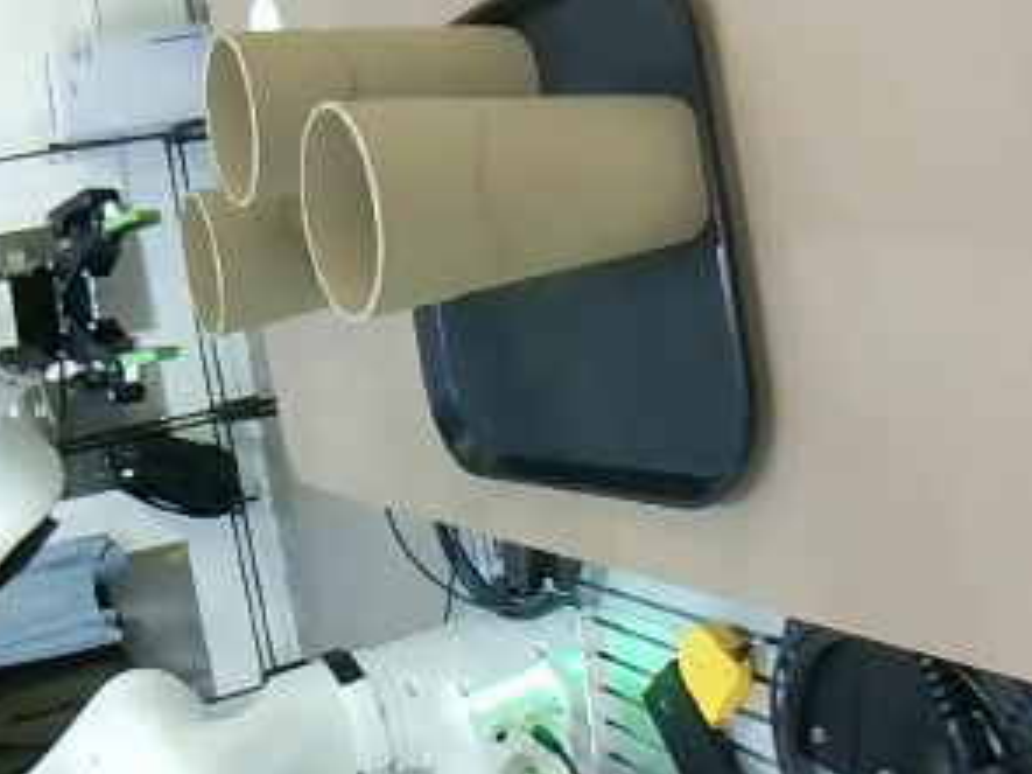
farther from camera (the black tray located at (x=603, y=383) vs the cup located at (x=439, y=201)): The black tray
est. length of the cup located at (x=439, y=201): 16.7 cm
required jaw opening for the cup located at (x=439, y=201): 7.0 cm
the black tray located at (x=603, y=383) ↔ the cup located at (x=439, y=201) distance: 21.3 cm
